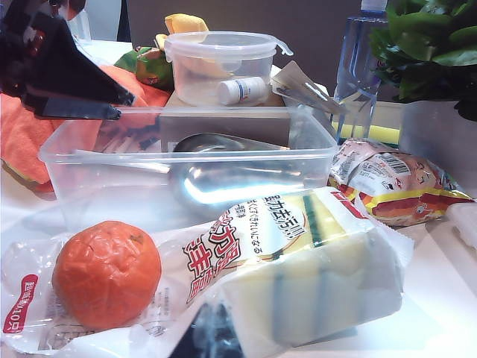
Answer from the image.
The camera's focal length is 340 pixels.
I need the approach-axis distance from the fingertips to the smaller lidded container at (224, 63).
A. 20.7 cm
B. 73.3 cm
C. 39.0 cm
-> C.
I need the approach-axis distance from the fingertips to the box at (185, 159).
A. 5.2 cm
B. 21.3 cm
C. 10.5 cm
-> B.
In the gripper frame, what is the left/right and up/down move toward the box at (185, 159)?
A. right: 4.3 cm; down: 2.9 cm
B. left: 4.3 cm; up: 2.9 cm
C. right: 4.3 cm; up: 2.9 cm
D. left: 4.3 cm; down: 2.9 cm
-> D.
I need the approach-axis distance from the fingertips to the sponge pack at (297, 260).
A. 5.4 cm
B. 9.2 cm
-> B.
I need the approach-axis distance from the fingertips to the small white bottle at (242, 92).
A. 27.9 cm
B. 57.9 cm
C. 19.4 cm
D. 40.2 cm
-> D.
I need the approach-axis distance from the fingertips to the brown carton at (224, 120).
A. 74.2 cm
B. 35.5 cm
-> B.
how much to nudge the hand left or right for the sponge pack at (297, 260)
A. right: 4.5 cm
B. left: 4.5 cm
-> A.
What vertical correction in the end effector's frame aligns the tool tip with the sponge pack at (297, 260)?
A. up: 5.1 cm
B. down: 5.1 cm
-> B.
